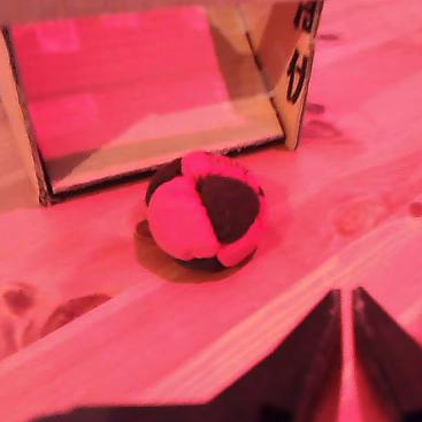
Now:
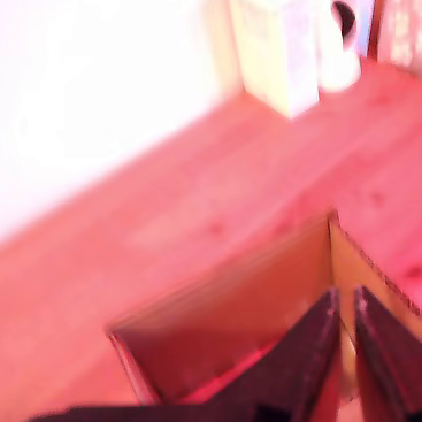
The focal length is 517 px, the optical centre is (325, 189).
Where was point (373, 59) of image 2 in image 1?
out of view
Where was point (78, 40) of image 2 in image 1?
out of view
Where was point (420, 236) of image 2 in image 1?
[340, 14]
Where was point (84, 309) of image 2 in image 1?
out of view
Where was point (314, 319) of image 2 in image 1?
on the gripper
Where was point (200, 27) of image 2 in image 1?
out of view
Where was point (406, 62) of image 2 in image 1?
out of view
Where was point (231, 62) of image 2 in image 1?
out of view
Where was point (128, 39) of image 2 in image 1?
out of view
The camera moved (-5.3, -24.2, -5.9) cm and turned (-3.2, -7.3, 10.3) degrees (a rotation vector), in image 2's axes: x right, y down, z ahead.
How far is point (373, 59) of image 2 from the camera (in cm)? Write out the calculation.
Match in image 1: out of view, so can't triangulate
Depth: about 74.4 cm
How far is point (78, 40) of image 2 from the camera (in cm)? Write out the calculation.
Match in image 1: out of view, so can't triangulate
Depth: about 51.5 cm
